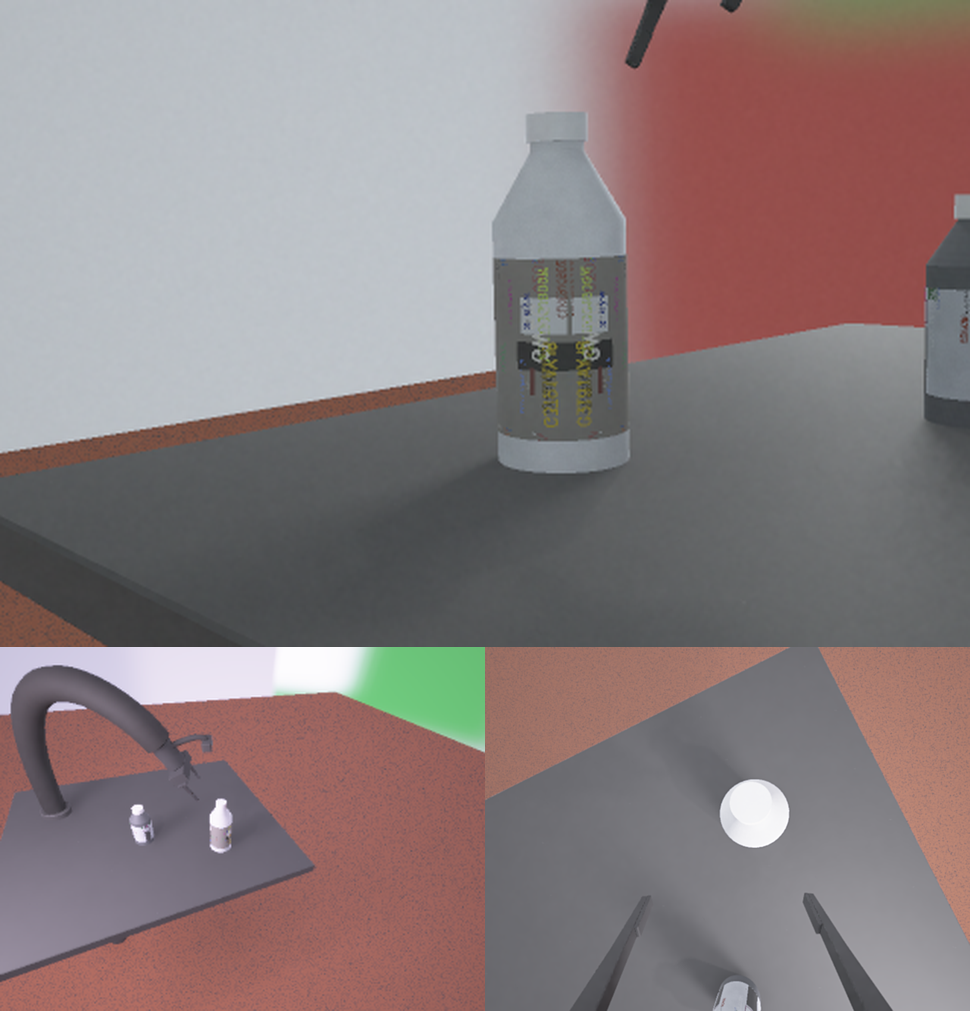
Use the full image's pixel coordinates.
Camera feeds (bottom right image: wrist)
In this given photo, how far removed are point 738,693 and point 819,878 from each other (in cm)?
30.0

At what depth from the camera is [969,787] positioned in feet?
3.417

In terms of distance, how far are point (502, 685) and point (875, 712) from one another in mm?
2392

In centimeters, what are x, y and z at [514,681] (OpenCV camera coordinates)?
(-147.4, -101.9, 153.3)

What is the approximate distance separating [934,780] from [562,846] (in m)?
1.475

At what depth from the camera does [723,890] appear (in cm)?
32.4

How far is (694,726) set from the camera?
35.1 cm

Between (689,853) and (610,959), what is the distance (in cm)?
25.0

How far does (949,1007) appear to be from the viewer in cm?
26.9

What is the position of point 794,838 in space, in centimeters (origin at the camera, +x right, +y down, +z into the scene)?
(9.5, 1.4, 31.3)

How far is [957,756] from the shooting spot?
3.477ft

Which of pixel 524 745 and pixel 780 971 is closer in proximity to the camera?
pixel 780 971

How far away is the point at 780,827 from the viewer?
0.650ft

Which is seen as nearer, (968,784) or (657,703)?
(968,784)

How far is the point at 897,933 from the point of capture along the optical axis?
0.284m

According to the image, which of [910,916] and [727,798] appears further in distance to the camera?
[910,916]

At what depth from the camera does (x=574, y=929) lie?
0.358 metres

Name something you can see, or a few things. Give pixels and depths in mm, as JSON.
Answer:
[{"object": "bottle", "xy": [753, 811], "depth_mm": 158}]
